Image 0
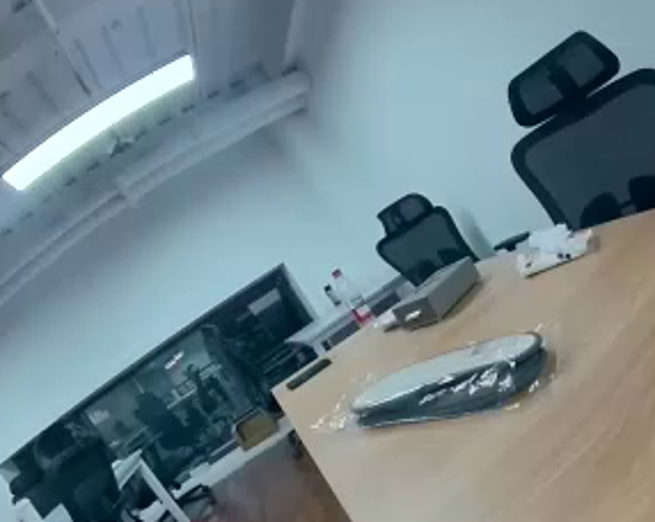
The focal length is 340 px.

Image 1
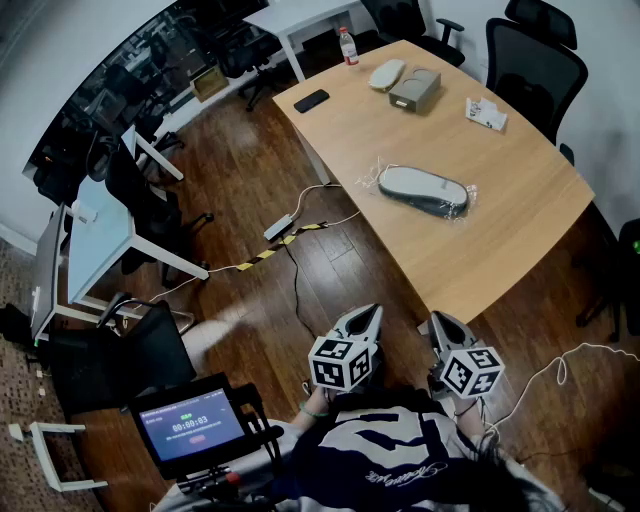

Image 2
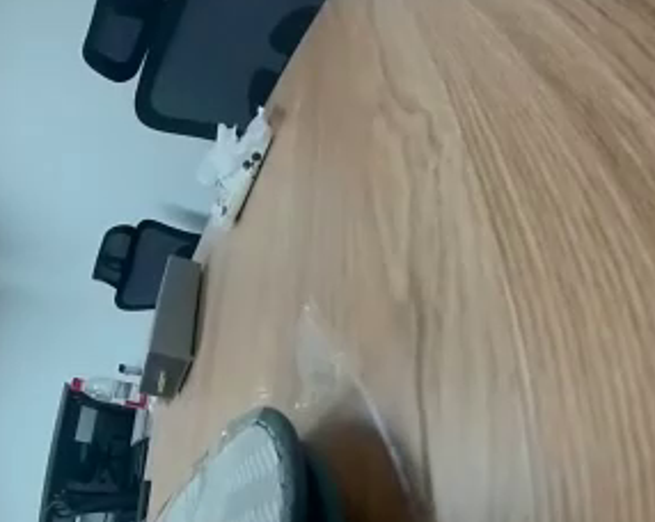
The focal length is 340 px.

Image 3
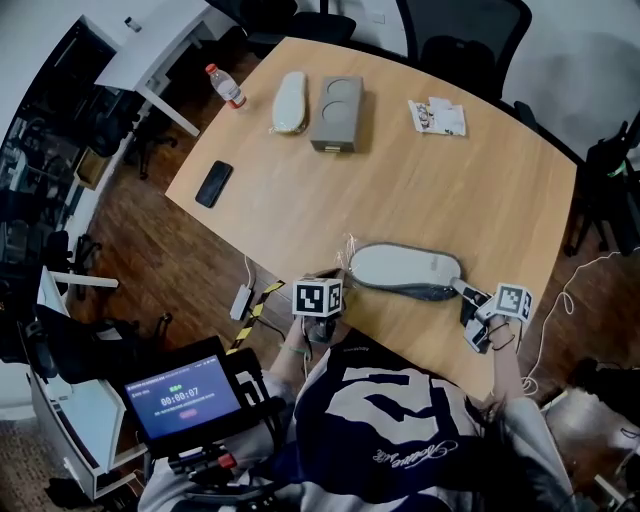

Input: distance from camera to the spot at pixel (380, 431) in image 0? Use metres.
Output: It's roughly 0.41 metres from the lens.
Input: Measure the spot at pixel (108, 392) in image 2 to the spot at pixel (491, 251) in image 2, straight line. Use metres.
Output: 0.89 metres or so.
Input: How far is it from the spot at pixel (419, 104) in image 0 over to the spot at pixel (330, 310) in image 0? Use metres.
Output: ~1.69 metres
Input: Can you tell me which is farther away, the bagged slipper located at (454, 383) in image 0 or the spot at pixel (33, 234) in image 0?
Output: The spot at pixel (33, 234) in image 0 is farther.
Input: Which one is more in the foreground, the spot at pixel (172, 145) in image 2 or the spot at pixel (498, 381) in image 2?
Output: I'd say the spot at pixel (498, 381) in image 2.
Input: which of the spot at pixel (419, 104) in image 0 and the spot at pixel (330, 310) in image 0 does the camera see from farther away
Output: The spot at pixel (330, 310) in image 0 is deeper.
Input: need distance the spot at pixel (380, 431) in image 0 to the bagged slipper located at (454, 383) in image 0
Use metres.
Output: It's about 0.12 metres.
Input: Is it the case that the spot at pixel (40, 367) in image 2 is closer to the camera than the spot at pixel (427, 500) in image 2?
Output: no
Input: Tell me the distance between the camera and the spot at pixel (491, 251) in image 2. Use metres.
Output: Roughly 0.10 metres from the viewpoint.
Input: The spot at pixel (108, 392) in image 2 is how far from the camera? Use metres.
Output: 0.70 metres, roughly.
